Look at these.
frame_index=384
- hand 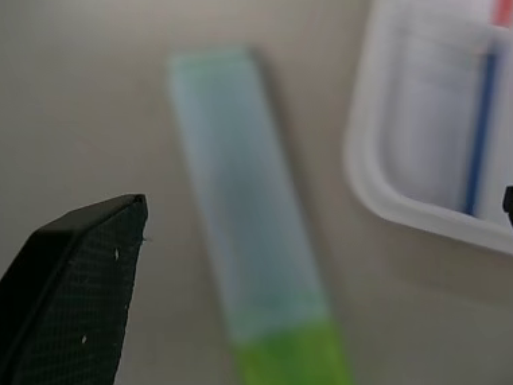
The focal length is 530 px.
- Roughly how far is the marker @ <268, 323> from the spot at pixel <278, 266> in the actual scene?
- 1.6 cm
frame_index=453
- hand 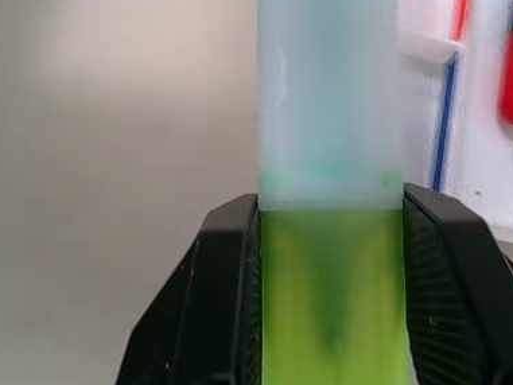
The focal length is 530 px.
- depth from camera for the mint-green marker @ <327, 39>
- 8.7 cm
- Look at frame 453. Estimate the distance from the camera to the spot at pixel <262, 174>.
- 8.9 cm
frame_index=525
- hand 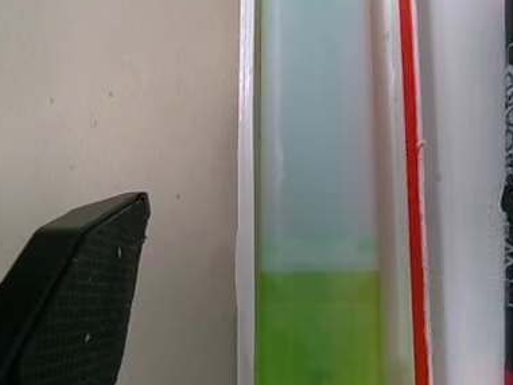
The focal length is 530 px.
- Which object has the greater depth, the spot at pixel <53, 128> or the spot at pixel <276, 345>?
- the spot at pixel <53, 128>
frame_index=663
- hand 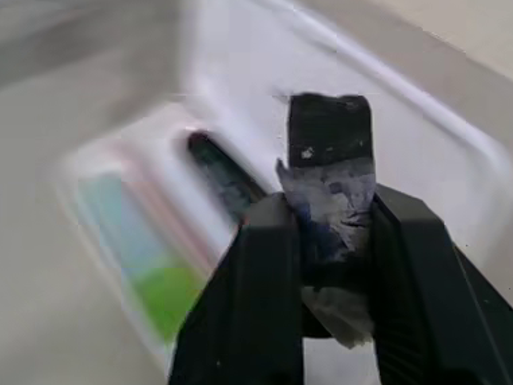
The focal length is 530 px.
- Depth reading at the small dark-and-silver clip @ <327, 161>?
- 8.9 cm
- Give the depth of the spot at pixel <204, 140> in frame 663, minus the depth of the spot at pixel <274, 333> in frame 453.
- 22.4 cm
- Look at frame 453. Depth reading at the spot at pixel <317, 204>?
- 8.7 cm
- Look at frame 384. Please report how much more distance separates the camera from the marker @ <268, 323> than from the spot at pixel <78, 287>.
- 7.9 cm
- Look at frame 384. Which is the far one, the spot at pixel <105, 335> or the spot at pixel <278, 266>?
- the spot at pixel <278, 266>
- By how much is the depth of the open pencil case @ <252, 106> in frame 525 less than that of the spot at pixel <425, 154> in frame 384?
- 3.5 cm
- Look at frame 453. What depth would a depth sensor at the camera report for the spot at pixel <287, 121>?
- 8.7 cm
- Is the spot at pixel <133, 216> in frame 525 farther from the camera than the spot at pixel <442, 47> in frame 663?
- no
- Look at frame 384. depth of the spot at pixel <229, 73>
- 16.9 cm
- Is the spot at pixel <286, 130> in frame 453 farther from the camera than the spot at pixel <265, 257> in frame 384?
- no
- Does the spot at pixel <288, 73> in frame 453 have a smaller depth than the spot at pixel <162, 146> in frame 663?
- yes
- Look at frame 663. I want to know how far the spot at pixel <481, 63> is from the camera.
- 33.7 cm
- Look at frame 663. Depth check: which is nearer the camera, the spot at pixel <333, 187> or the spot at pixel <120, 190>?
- the spot at pixel <333, 187>
